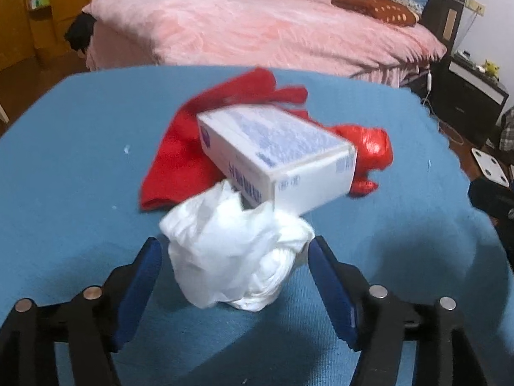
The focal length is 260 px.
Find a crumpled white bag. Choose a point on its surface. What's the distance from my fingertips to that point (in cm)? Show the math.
Where the fingertips would meet: pixel (234, 239), depth: about 13.1 cm
Crumpled white bag: pixel (235, 248), depth: about 9.8 cm
Forward = object depth - fingertip depth = 9.8 - 13.1 = -3.3 cm
Right of the fingertips: about 0.1 cm
Down from the fingertips: about -0.5 cm
Straight-line distance = sqrt(forward^2 + right^2 + down^2) = sqrt((-3.3)^2 + 0.1^2 + (-0.5)^2) = 3.3 cm
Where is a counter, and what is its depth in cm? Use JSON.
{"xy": [23, 180], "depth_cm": 18.0}
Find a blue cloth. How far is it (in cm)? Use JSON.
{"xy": [23, 222], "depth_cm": 15.0}
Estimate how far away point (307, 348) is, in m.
0.108
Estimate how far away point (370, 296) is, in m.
0.068
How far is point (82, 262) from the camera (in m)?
0.136
